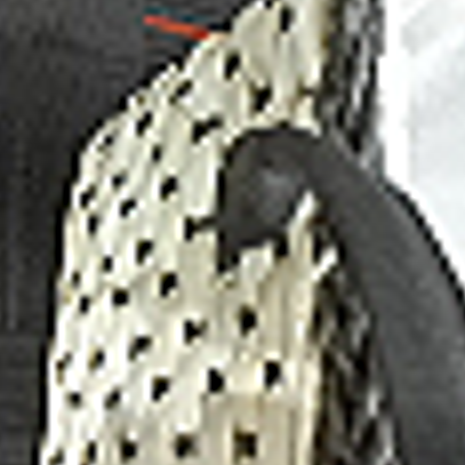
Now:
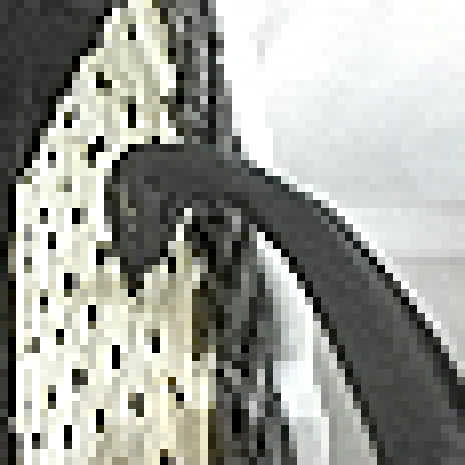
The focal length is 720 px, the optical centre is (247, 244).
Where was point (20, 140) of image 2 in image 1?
[14, 193]
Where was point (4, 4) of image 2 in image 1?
out of view
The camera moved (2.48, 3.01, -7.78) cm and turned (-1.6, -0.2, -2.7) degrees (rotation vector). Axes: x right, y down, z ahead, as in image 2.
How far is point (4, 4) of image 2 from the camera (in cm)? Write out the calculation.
Match in image 1: out of view, so can't triangulate
Depth ~ 58.3 cm
